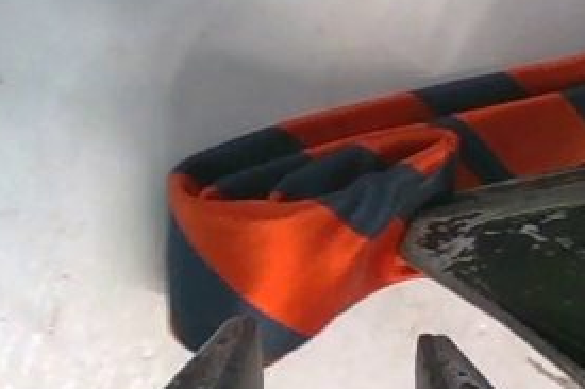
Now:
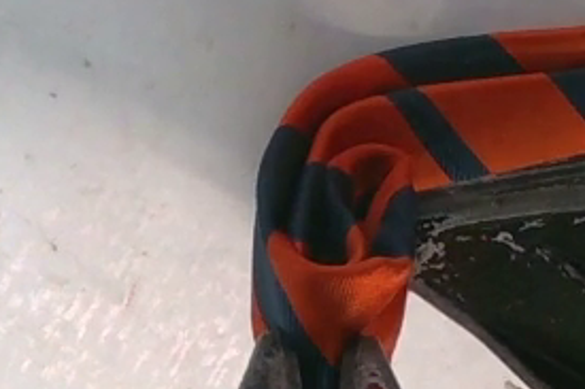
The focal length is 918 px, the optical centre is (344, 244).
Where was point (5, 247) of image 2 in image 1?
out of view
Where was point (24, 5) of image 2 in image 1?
out of view
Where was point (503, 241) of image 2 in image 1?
moved
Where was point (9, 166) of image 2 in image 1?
out of view
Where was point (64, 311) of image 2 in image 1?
out of view
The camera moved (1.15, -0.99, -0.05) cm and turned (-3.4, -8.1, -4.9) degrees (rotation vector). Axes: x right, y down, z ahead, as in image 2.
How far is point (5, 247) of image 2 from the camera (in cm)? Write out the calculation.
Match in image 1: out of view, so can't triangulate
Depth by eye ≈ 17.3 cm
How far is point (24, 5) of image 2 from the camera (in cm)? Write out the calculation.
Match in image 1: out of view, so can't triangulate
Depth by eye ≈ 15.5 cm
